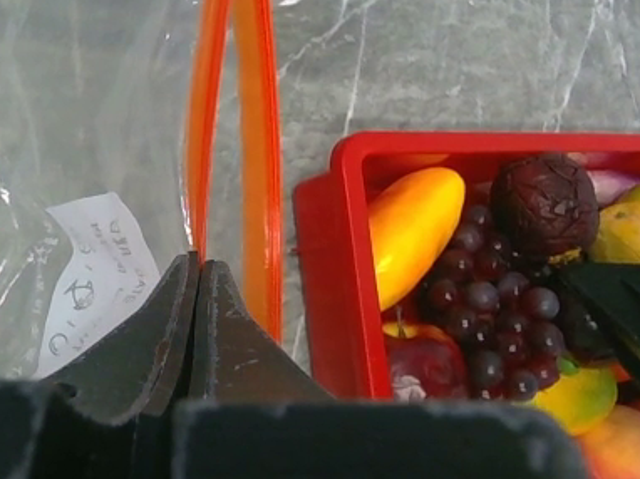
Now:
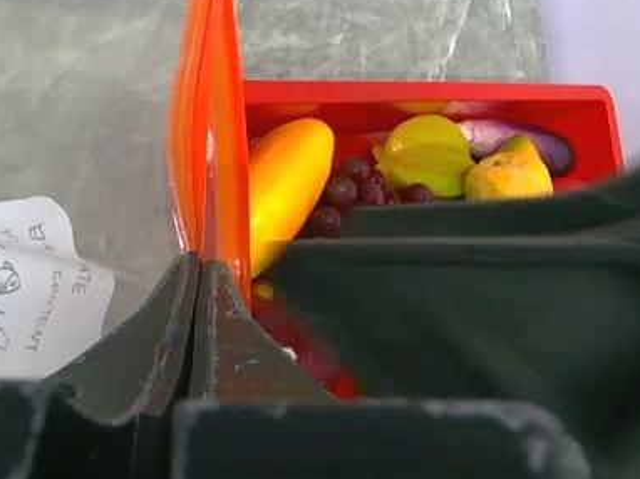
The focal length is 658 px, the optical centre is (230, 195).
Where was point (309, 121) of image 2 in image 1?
[440, 170]
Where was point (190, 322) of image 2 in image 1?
on the gripper
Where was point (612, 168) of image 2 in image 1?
out of view
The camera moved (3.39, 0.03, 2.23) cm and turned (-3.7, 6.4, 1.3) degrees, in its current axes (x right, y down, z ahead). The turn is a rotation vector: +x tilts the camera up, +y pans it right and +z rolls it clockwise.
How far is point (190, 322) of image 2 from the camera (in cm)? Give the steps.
Same point in image 1: it moves with the camera, so can't triangulate
Depth ≈ 10.4 cm
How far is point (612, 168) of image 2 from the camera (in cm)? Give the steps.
Same point in image 1: out of view, so can't triangulate
Depth ≈ 57.3 cm
